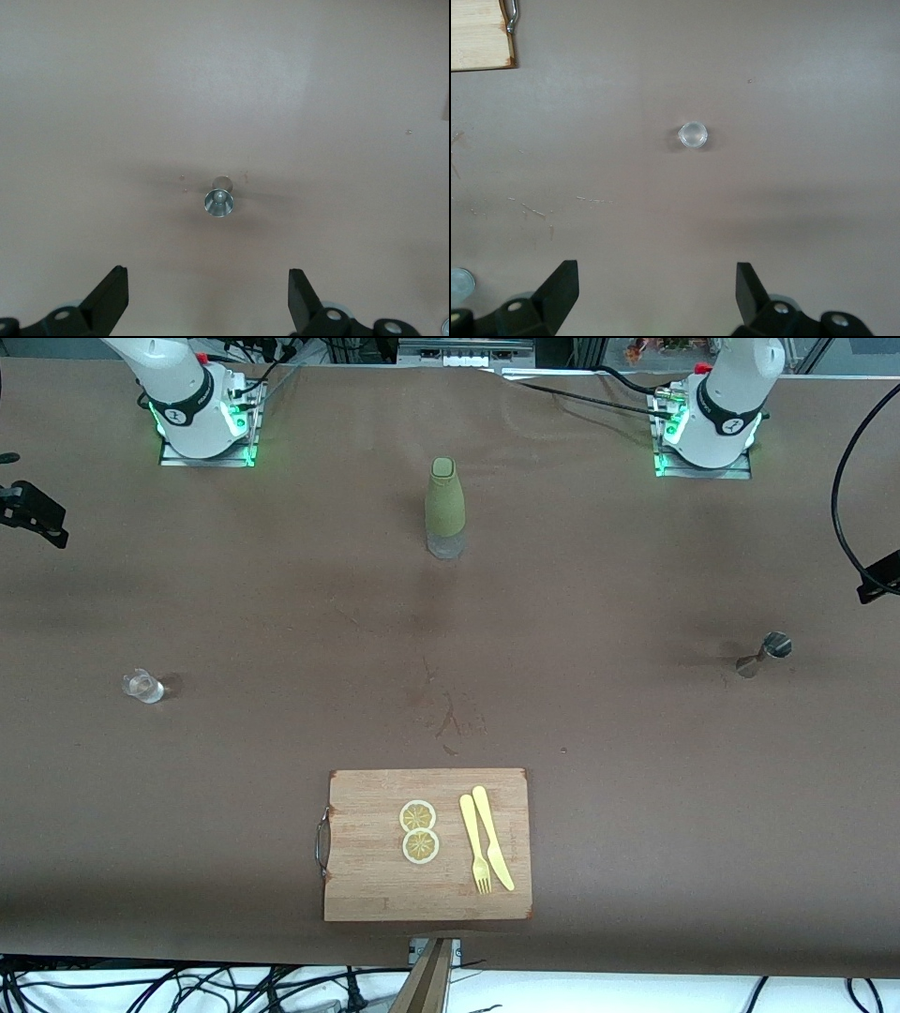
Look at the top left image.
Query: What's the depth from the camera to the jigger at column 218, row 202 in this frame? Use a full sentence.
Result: From where the picture was taken, the jigger at column 218, row 202 is about 18.3 in away.
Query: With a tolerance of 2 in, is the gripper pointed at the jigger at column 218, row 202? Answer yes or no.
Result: Yes.
